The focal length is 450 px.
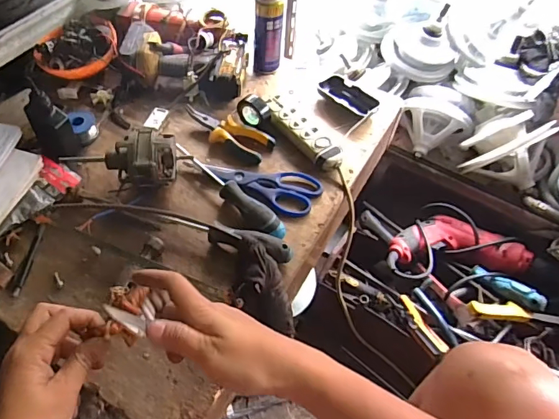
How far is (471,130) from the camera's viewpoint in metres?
0.86

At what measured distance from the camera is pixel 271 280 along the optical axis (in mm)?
550

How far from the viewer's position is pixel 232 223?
633 mm

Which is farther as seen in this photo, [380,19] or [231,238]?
[380,19]

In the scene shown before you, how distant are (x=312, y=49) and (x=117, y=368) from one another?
0.78 metres

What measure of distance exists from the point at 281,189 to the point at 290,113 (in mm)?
145

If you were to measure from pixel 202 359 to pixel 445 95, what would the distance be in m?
0.74

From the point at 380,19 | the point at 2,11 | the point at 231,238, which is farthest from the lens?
the point at 380,19

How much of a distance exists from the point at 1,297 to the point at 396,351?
1.988ft

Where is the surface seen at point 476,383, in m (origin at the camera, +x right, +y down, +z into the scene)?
(0.150, 0.134, 0.373)

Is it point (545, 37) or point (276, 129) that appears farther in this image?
point (545, 37)

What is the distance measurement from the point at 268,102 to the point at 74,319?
19.38 inches

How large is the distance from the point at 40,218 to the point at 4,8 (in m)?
0.41

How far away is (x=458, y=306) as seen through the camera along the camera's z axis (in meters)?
0.80

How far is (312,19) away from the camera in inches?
41.84

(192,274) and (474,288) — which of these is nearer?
(192,274)

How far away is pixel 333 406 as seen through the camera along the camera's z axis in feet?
1.05

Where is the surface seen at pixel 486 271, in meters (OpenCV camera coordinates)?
(0.344, 0.104, 0.811)

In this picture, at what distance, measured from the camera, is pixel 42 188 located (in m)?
0.62

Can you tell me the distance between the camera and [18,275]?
21.81 inches

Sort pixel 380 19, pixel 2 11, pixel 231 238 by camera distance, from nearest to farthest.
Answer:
pixel 231 238 < pixel 2 11 < pixel 380 19

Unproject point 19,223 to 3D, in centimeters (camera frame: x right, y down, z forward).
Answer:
(-35.8, 1.9, 58.5)

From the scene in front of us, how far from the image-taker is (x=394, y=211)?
0.90 meters
